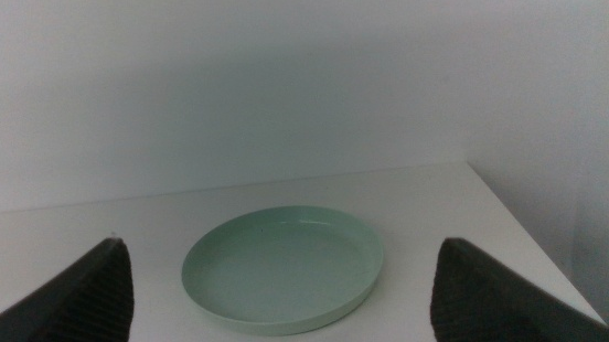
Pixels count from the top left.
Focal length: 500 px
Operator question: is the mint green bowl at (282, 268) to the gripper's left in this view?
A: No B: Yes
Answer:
A: No
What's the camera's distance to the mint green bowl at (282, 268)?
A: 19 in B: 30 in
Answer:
A: 19 in
